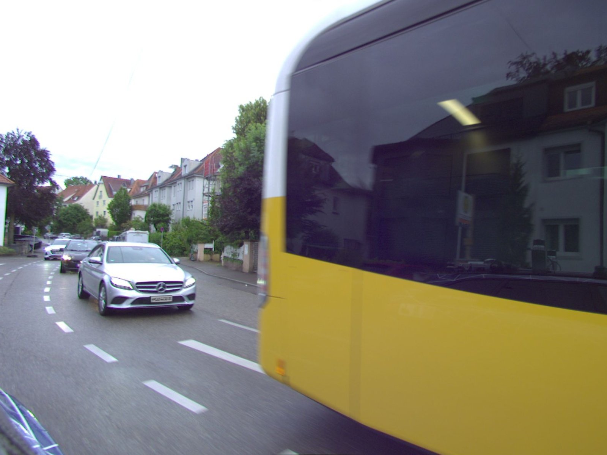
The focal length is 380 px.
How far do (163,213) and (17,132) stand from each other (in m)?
18.0

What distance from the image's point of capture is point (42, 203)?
1783 inches

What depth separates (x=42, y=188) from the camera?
44.6 m

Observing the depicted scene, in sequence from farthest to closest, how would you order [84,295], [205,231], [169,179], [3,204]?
[169,179]
[3,204]
[205,231]
[84,295]

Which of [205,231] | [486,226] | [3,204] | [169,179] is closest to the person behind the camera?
[486,226]

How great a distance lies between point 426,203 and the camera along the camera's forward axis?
240cm

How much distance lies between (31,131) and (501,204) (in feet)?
169

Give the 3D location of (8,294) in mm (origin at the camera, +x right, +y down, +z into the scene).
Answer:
(-7323, 1608, 9749)

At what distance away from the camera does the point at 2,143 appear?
39.9 meters

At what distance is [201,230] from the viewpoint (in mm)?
34018

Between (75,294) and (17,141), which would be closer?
(75,294)

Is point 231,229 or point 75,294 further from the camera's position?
point 231,229

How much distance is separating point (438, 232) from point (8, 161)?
5004 cm

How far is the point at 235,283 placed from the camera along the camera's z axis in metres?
14.5

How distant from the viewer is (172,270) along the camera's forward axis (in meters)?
8.00

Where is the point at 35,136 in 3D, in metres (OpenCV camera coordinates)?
(-29.17, -9.69, 42.60)

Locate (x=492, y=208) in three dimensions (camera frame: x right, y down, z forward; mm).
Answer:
(1069, -103, 2093)

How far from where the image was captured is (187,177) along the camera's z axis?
54.2 meters

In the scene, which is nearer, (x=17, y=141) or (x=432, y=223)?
(x=432, y=223)

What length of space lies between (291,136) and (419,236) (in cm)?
134

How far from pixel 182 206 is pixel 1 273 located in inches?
1574

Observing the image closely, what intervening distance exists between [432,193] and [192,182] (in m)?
53.6

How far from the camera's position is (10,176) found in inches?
1624
